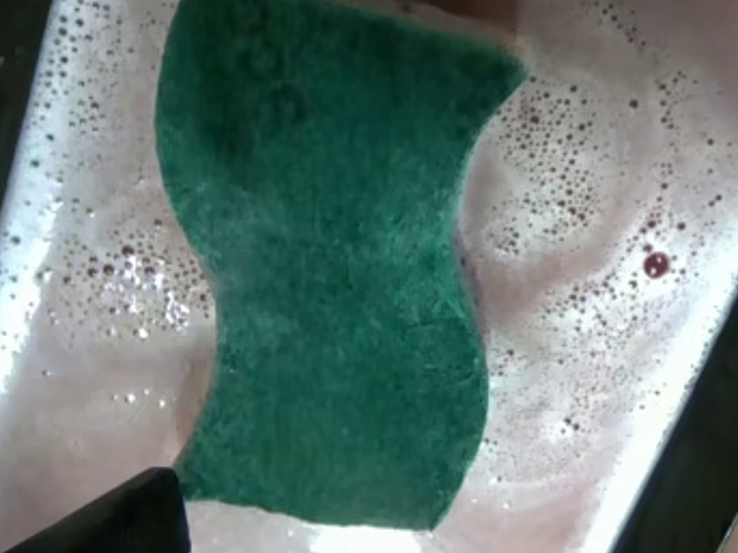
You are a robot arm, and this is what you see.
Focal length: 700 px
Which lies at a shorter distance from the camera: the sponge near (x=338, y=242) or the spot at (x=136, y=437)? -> That's the sponge near (x=338, y=242).
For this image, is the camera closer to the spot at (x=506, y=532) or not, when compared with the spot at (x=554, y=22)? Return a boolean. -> false
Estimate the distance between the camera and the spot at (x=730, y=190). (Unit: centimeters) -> 17.3 centimeters from the camera.
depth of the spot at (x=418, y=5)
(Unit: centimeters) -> 16.0 centimeters, roughly.
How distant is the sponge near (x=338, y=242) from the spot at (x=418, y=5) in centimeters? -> It's about 5.9 centimeters.
